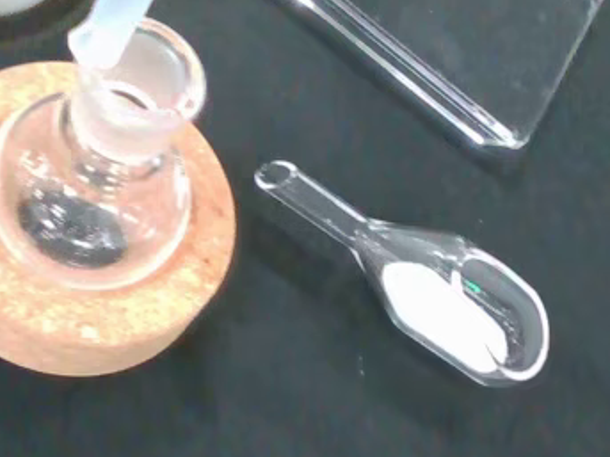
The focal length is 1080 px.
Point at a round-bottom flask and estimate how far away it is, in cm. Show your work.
Position in the image: (89, 200)
Edge pixels: (59, 94), (174, 250)
Span in the image = √((174 − 59)² + (250 − 94)²) = 194 px
Real span ≈ 4.8 cm
Depth = focal length × real span / span in the image = 1080 × 4.8 / 194 = 26.7 cm
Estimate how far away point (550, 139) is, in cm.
39.9
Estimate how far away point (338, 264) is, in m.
0.343
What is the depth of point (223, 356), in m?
0.316
